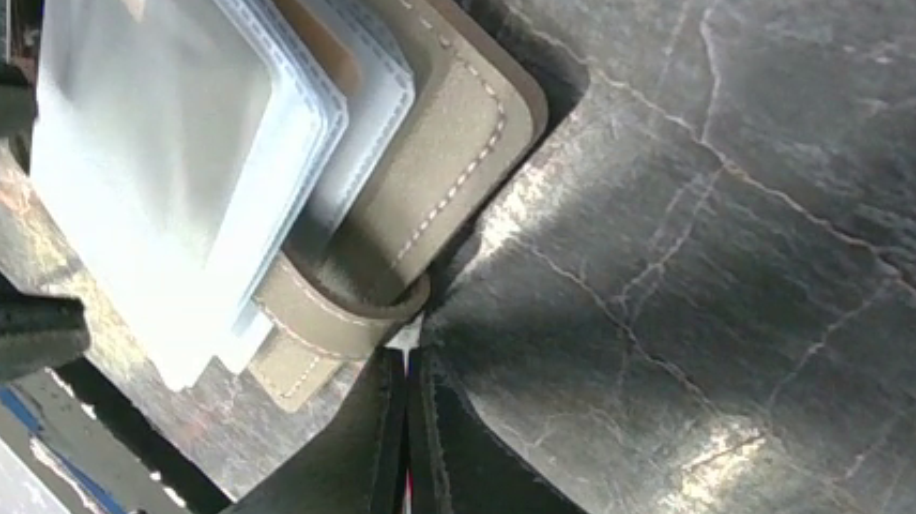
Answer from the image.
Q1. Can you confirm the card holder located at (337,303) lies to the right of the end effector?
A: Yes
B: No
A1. B: No

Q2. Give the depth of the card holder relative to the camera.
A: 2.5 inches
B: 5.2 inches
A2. B: 5.2 inches

